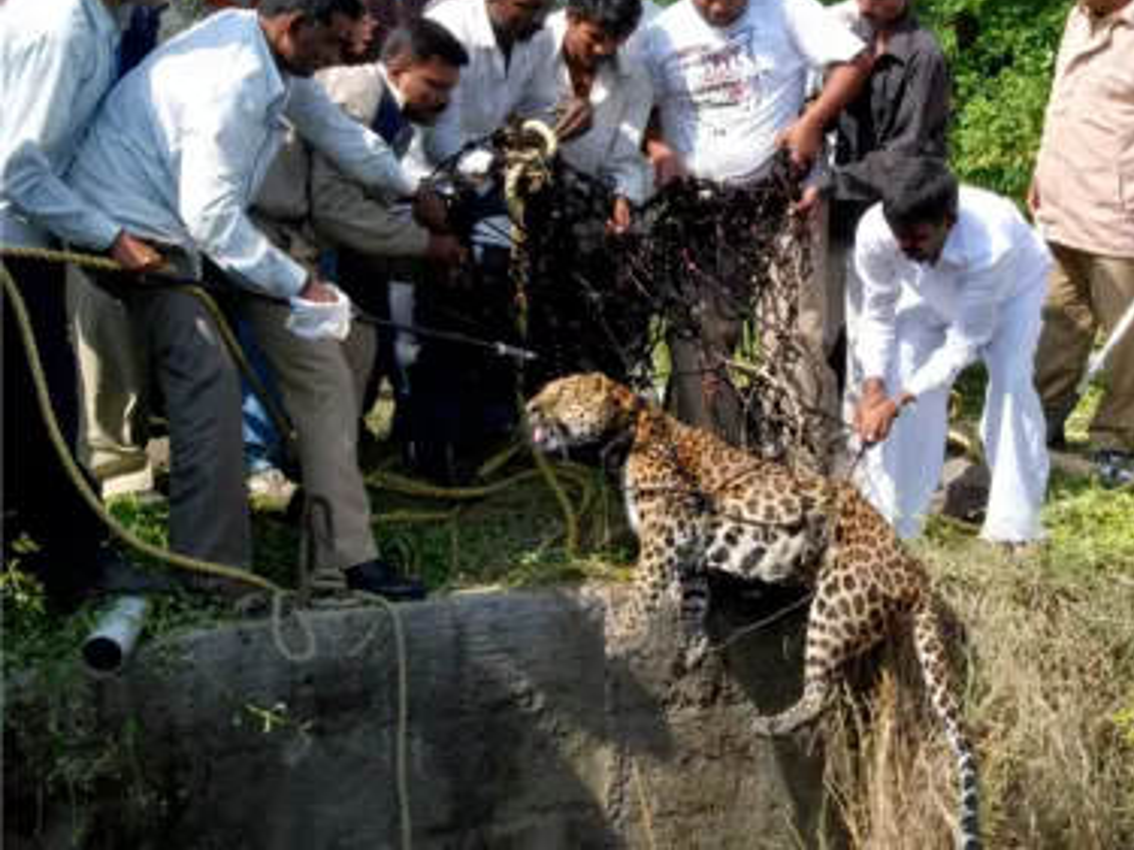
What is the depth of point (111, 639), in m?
5.957
